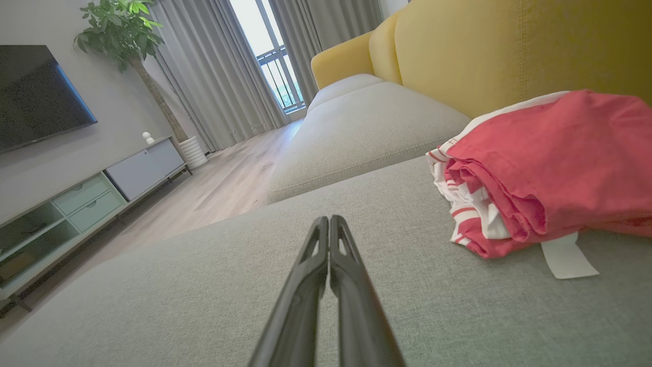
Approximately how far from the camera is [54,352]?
29.1 centimetres

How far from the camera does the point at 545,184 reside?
0.17m

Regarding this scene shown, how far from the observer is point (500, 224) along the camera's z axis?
0.627 ft

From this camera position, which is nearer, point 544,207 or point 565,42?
point 544,207

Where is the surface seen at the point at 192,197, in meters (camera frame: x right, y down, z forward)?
(-1.132, -0.053, 2.108)

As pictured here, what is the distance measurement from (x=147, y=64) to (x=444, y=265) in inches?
161.42

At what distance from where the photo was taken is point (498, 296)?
0.17 meters

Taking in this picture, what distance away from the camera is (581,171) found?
0.565ft

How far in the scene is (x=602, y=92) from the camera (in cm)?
42.7

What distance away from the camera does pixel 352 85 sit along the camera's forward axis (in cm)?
170.4

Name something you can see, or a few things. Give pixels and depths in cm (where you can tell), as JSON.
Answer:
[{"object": "potted plant", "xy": [123, 30], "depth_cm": 243.6}, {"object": "low cabinet", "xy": [102, 188], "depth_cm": 192.0}, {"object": "dark television", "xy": [36, 92]}]

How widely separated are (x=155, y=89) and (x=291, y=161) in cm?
317.1

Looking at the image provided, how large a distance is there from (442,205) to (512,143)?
84 mm

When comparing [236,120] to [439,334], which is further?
[236,120]

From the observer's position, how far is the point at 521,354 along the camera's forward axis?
5.43 inches

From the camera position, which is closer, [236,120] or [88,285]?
[88,285]

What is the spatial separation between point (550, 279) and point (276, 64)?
3.95 m

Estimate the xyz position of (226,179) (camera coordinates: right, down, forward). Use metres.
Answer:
(-0.889, -0.220, 2.237)
